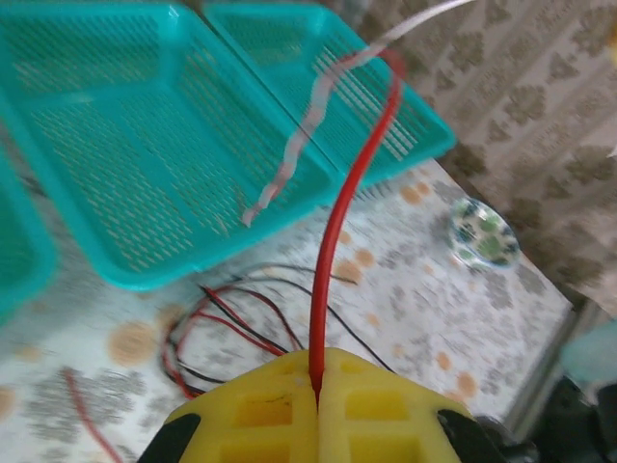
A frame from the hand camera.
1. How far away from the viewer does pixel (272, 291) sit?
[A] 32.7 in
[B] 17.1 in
[B]
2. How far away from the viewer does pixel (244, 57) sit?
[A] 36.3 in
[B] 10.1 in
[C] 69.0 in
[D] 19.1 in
[D]
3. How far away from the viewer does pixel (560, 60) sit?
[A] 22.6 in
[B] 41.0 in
[A]
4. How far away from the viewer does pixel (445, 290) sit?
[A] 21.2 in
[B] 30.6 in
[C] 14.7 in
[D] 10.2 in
[A]
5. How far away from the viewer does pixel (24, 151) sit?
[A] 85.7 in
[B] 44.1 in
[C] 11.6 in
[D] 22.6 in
[C]
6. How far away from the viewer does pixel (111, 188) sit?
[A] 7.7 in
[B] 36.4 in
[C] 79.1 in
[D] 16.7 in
[D]
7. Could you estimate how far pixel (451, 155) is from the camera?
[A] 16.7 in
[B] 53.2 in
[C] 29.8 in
[C]
